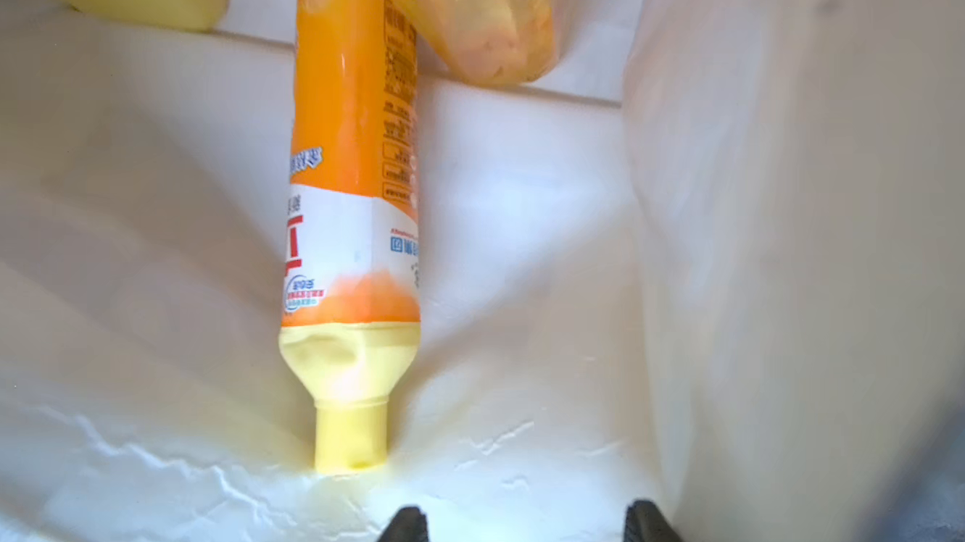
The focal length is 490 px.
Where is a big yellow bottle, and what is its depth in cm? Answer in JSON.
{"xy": [351, 309], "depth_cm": 18.7}
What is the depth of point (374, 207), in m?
0.20
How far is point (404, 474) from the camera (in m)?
0.22
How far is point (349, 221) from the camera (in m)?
0.19
